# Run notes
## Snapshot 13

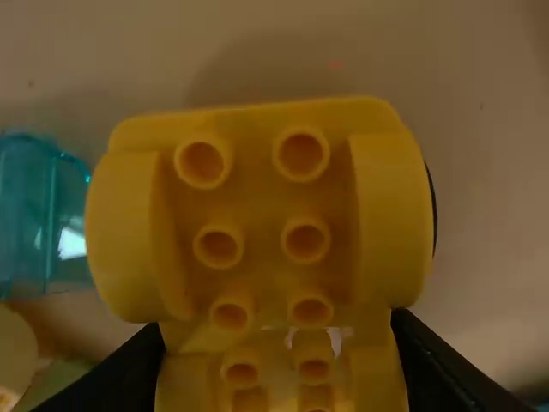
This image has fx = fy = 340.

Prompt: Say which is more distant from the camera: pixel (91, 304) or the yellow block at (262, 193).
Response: pixel (91, 304)

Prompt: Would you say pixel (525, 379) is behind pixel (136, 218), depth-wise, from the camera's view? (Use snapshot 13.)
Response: yes

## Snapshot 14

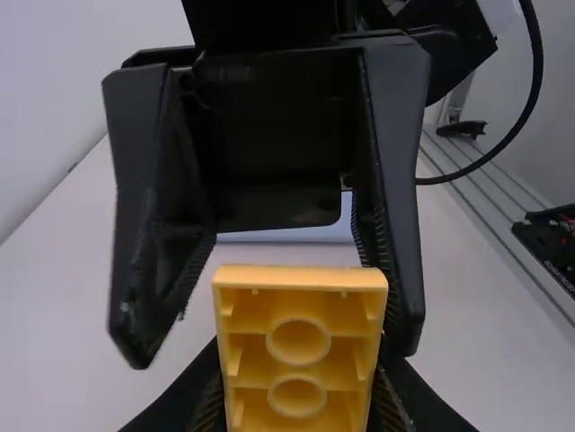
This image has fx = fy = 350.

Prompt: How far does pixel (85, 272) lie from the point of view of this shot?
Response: approximately 41.5 cm

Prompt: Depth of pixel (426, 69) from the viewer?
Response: approximately 9.7 cm

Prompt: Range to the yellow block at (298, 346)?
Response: approximately 7.5 cm

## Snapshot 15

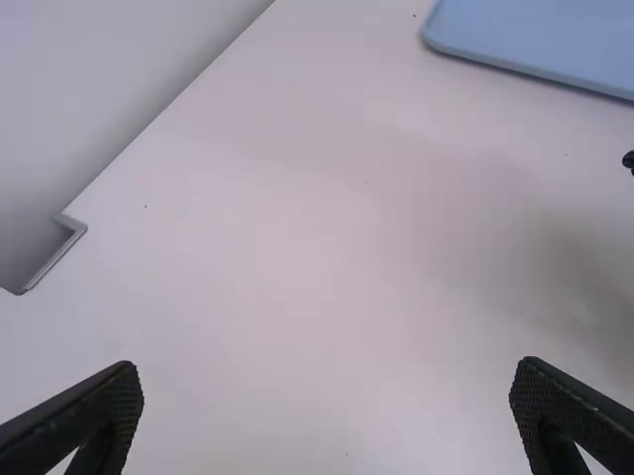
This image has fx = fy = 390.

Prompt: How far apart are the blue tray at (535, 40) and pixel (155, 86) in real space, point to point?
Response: approximately 38.9 cm

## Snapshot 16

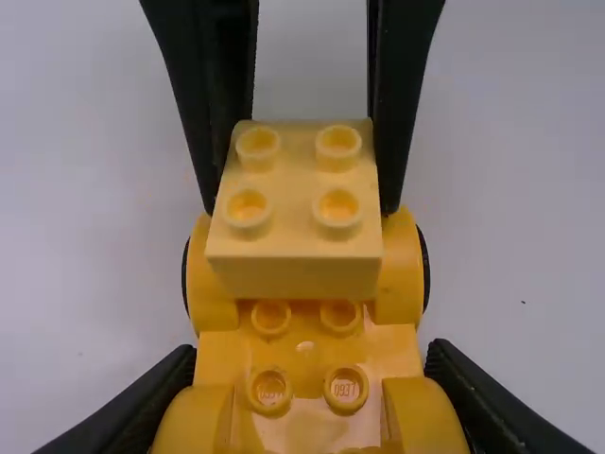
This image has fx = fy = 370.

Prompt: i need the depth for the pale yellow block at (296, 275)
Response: approximately 7.1 cm

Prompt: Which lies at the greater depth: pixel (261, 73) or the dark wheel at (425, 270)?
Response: pixel (261, 73)

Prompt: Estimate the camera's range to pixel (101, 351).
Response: approximately 10.6 cm

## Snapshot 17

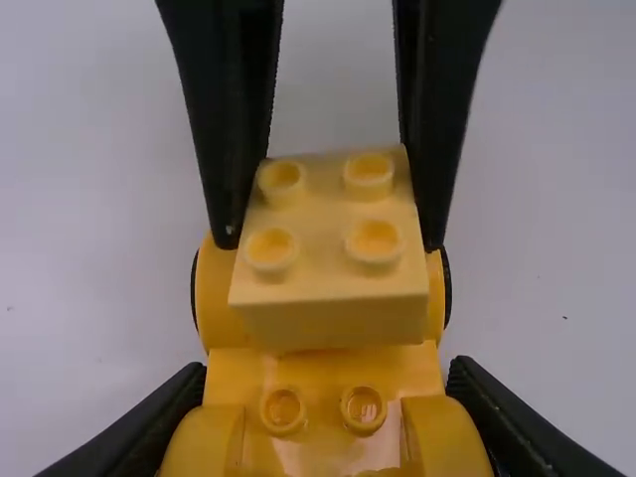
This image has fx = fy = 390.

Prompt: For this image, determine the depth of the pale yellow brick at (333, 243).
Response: approximately 6.7 cm

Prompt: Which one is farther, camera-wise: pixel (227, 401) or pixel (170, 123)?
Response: pixel (170, 123)

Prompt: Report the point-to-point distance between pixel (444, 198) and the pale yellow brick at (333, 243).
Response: approximately 2.1 cm

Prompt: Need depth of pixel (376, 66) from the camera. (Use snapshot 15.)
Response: approximately 38.8 cm

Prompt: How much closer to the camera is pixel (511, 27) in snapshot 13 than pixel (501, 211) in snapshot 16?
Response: 6.3 cm

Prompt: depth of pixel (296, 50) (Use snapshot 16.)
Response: approximately 19.1 cm

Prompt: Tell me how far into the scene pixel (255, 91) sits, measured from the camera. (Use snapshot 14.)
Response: approximately 11.4 cm

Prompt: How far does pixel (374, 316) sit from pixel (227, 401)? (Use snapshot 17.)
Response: approximately 3.5 cm

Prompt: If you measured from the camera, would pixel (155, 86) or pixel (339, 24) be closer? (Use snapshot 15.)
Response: pixel (155, 86)

